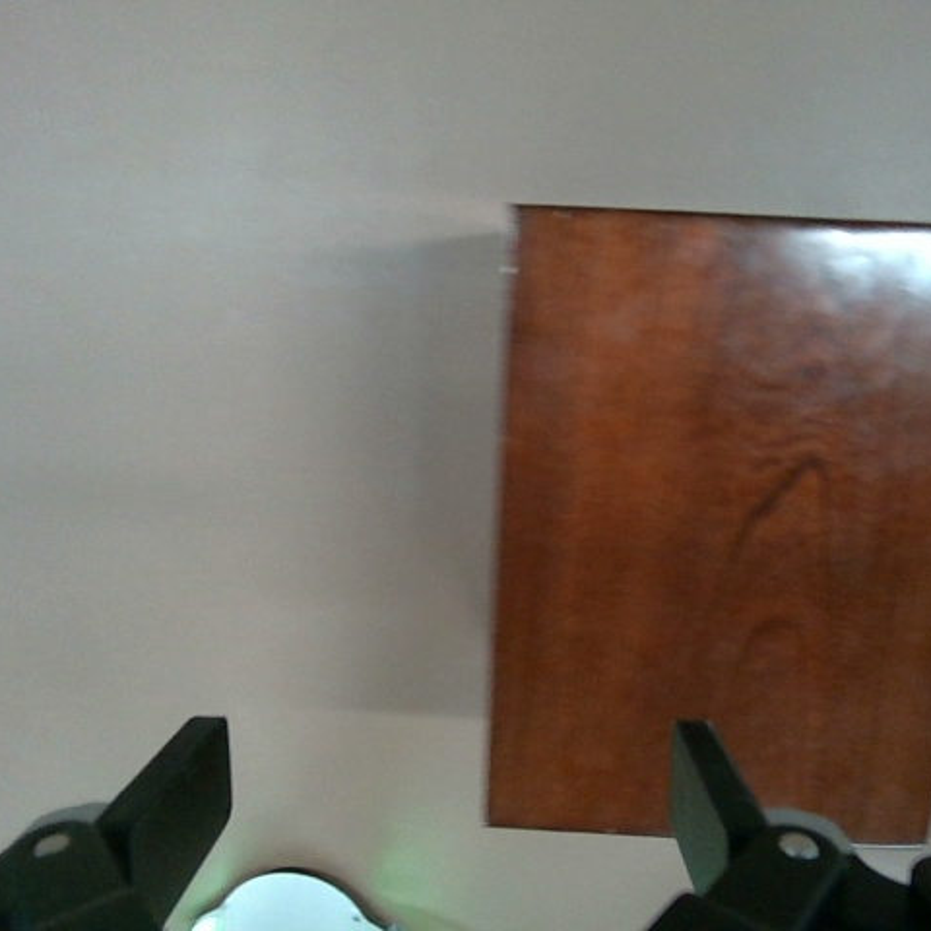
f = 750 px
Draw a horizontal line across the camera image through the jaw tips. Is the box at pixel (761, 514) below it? No.
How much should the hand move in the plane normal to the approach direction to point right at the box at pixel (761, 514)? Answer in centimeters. Shift 14.5 centimeters to the right and 2.2 centimeters up.
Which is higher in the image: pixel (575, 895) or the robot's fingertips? The robot's fingertips are higher in the image.
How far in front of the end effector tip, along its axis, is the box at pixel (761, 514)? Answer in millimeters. About 223 millimeters along the axis.
